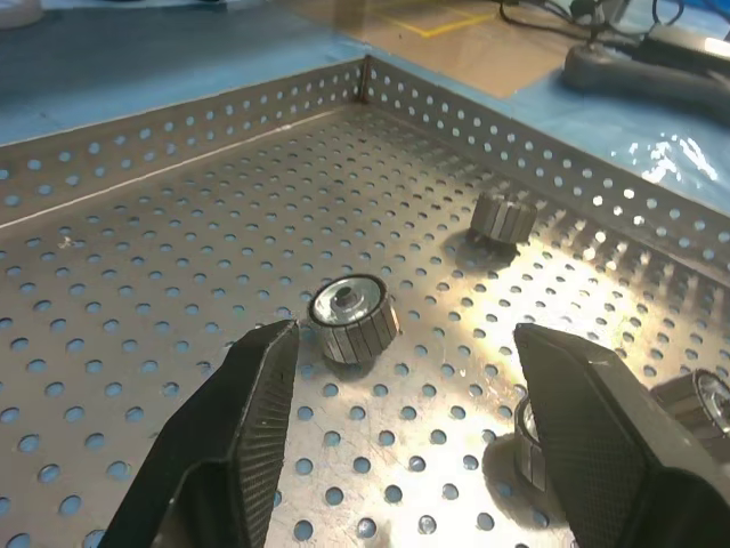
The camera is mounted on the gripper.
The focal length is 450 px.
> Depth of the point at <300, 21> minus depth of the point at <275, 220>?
By about 28 centimeters.
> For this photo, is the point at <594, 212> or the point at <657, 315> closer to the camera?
The point at <657, 315>.
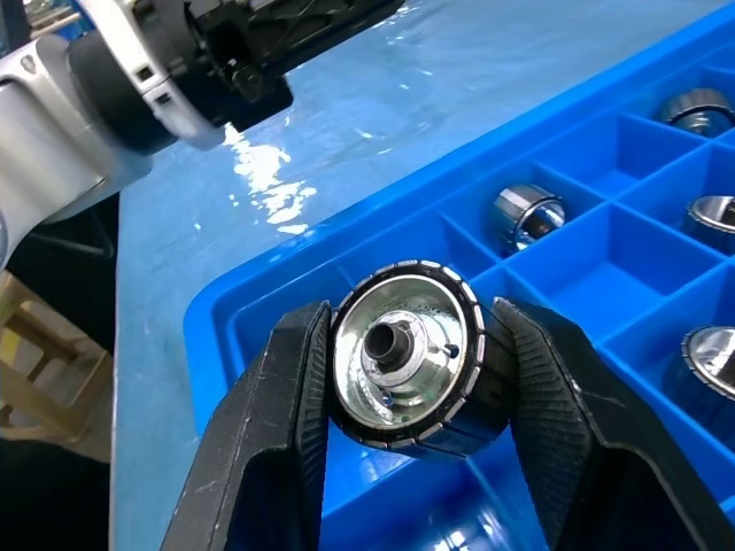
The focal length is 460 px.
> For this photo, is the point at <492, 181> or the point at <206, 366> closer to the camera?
The point at <206, 366>.
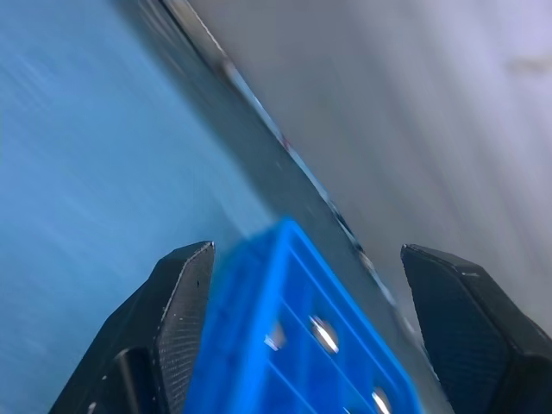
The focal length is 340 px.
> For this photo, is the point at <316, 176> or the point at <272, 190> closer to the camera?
The point at <272, 190>.
